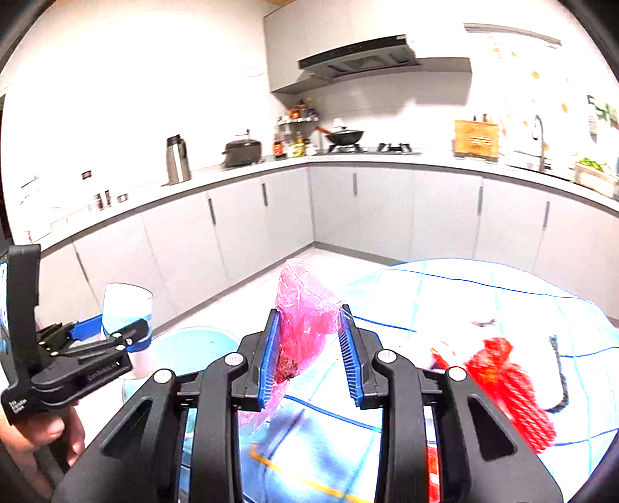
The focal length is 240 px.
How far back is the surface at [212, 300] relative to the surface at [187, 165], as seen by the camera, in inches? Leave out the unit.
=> 12.4
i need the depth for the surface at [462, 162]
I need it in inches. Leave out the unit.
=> 40.3
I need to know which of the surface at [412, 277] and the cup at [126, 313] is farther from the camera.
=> surface at [412, 277]
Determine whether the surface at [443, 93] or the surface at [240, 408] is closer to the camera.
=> surface at [240, 408]
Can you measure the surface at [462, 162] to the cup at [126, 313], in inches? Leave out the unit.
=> 56.4
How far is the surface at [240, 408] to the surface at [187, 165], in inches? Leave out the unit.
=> 51.8
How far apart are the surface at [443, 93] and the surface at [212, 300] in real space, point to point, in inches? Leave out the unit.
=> 88.4
